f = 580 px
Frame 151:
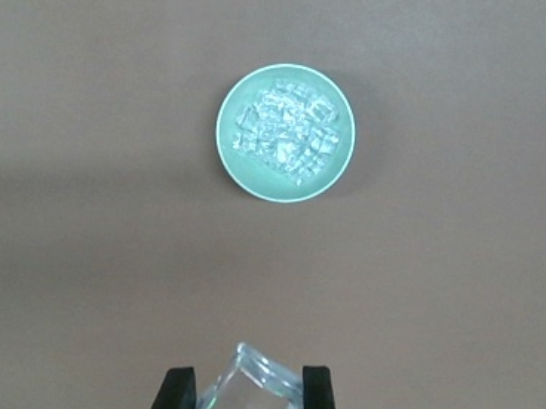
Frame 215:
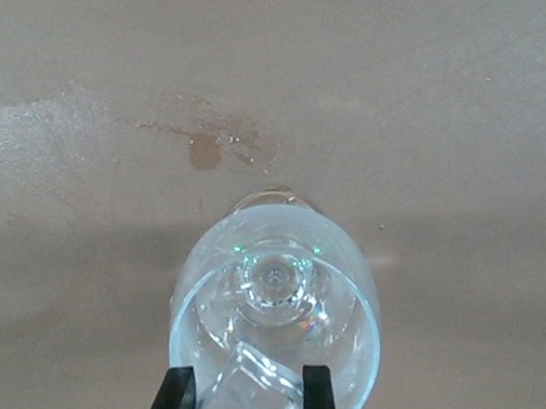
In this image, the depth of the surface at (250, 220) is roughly 0.221 m.
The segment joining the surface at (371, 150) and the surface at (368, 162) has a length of 0.008 m.
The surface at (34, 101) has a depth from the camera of 0.360 m.
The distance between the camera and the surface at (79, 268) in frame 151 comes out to 0.639 m.
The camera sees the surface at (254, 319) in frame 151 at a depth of 0.645 m.
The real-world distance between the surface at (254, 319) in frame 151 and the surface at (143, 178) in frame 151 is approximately 0.198 m.
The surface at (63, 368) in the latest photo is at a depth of 0.377 m.
